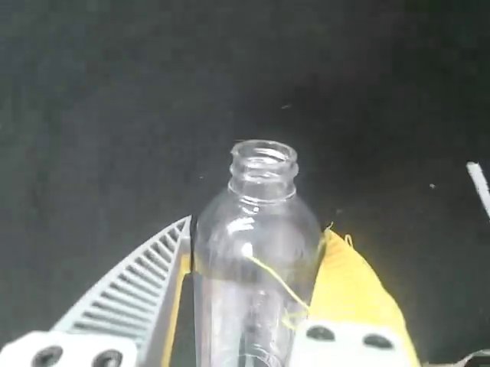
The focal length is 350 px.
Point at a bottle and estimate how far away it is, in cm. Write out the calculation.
Pixel: (257, 248)
Endpoints: (194, 253), (320, 253)
Span in the image = 320 − 194 = 126 px
True span ≈ 4.2 cm
Distance = focal length × true span / span in the image = 350 × 4.2 / 126 = 11.7 cm
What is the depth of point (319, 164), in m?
0.154
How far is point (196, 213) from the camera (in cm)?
16.6
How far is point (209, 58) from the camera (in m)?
0.139
